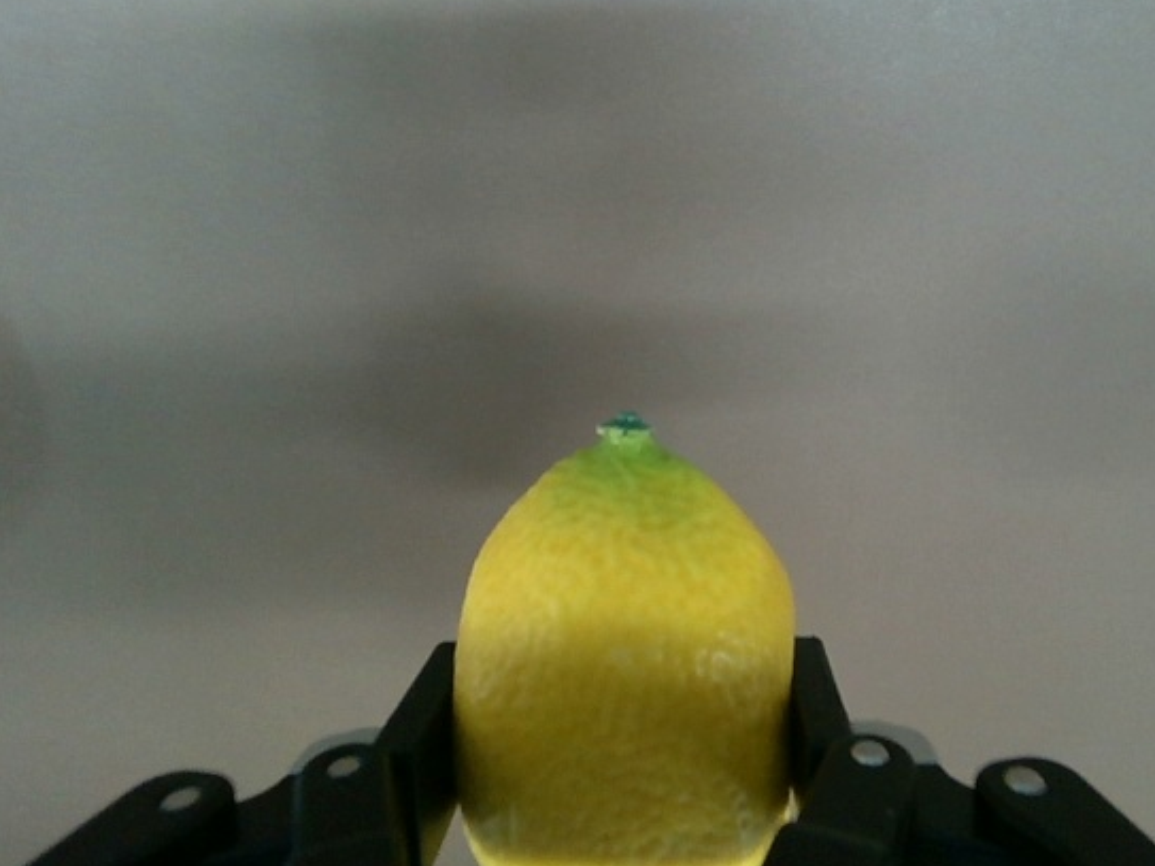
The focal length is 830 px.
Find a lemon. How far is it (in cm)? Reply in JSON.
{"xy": [628, 628], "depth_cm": 13.5}
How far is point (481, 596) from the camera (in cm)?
14.9
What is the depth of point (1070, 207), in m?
0.277
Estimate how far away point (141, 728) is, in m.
0.414
